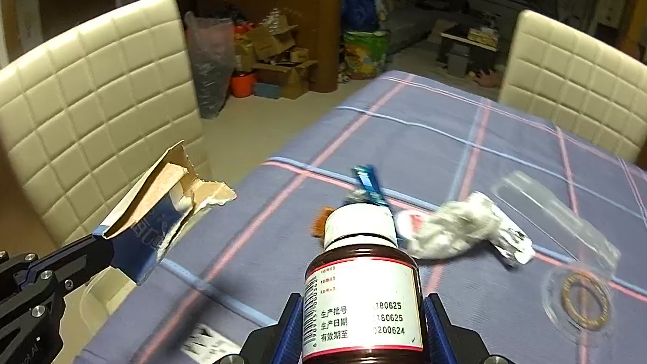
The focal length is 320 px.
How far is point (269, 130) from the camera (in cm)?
185.9
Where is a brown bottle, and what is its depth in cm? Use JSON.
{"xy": [365, 310], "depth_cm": 9.4}
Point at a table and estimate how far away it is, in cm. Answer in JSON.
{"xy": [495, 143], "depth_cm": 42.8}
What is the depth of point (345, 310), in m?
0.094
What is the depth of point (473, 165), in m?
0.379
